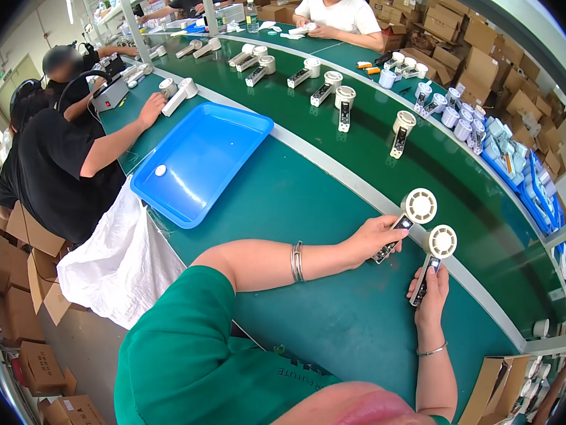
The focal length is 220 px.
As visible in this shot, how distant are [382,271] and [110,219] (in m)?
0.618

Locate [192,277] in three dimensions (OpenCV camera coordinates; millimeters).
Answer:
(-113, 81, 247)

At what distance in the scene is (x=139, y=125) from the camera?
54.6cm

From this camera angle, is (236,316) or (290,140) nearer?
(236,316)

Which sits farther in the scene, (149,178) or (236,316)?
(149,178)

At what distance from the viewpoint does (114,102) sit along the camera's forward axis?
67.4 cm

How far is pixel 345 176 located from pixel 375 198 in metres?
0.083

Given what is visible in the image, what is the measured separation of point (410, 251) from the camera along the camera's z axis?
379mm

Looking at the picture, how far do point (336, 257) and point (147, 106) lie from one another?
2.342 ft

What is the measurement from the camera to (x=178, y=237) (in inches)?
16.54

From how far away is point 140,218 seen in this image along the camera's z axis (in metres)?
0.446

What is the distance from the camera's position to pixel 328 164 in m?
0.478

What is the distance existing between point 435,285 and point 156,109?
85.4 centimetres

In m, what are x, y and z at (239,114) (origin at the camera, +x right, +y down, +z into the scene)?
(-0.117, -0.261, 0.532)

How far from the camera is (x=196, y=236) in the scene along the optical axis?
1.377ft

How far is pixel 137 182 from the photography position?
1.539ft

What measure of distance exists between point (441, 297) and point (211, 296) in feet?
1.170

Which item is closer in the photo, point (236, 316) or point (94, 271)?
point (236, 316)

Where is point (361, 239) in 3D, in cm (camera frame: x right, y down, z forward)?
(12.7, 4.3, 33.5)

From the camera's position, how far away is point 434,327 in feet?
0.864

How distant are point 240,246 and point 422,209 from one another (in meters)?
0.305
